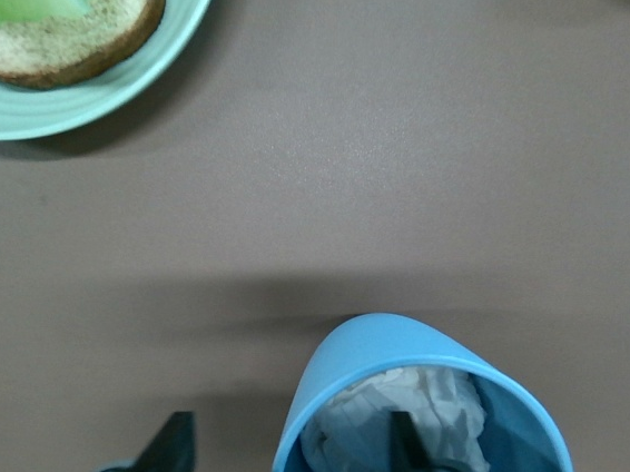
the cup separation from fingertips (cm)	8.0
